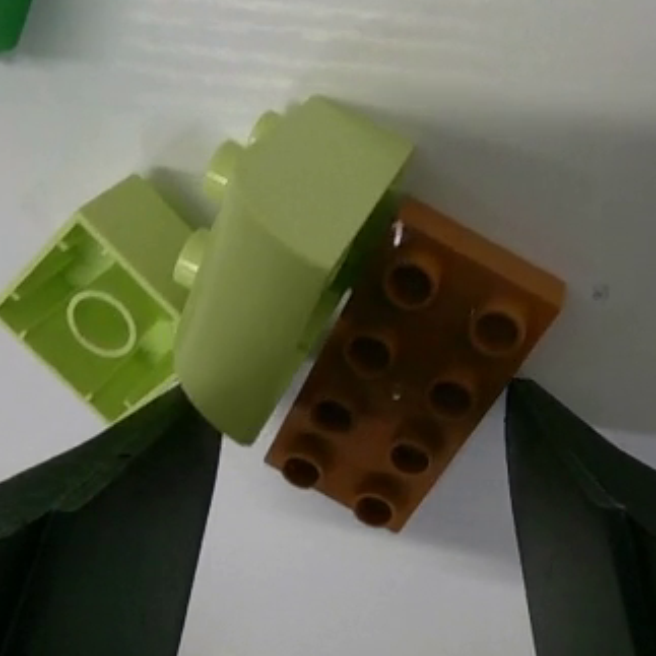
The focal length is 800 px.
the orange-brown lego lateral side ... right
